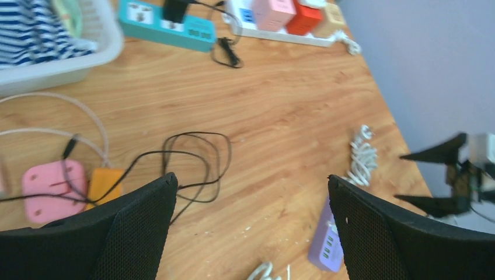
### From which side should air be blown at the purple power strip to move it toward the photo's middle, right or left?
Right

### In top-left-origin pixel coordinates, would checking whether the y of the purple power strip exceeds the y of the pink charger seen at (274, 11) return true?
Yes

